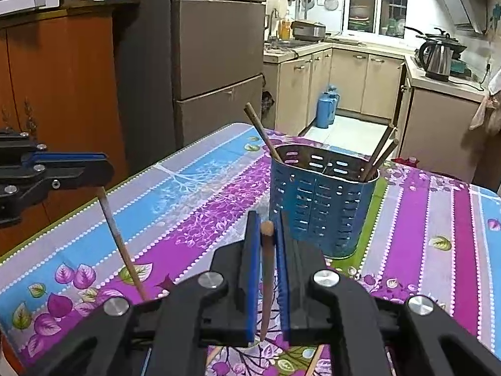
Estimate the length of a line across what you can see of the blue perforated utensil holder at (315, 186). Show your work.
Real size ≈ 14.1 cm
Edges: (270, 189), (366, 213)
Size in the image = √((366 − 270)² + (213 − 189)²) = 99 px
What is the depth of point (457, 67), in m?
1.814
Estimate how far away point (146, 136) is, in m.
1.144
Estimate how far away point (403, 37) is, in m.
3.163
